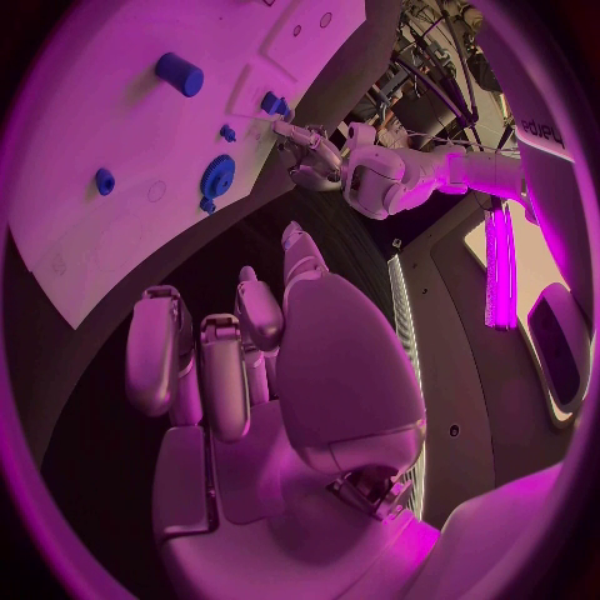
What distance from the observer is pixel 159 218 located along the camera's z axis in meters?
0.164

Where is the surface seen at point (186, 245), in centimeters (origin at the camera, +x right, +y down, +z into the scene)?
(-20.8, -8.3, 27.9)

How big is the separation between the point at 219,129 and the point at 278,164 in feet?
0.873

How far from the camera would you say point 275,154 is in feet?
1.105

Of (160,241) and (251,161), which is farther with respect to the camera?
(251,161)

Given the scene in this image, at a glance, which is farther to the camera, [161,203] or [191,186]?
[191,186]

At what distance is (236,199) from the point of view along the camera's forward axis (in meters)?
0.332

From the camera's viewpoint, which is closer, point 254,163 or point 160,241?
point 160,241

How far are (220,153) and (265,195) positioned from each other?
31.1cm

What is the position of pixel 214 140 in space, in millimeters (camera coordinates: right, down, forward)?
(-101, -160, 161)

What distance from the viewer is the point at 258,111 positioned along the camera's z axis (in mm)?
172

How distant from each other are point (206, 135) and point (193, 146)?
0.020 meters

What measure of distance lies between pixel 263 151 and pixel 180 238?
0.663ft

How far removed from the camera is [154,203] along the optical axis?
14.2 centimetres

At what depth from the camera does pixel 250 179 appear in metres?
0.321

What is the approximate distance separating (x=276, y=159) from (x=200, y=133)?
0.268 m

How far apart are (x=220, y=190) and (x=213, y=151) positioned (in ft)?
0.170

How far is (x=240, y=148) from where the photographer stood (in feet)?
0.708

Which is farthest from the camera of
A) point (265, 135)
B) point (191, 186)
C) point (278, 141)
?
point (278, 141)

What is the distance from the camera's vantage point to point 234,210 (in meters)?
0.370

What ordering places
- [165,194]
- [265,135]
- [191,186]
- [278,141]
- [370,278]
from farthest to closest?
1. [370,278]
2. [278,141]
3. [265,135]
4. [191,186]
5. [165,194]

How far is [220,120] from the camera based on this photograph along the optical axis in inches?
5.66

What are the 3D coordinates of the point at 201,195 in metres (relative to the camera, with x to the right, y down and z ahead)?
(-0.144, -0.129, 0.218)
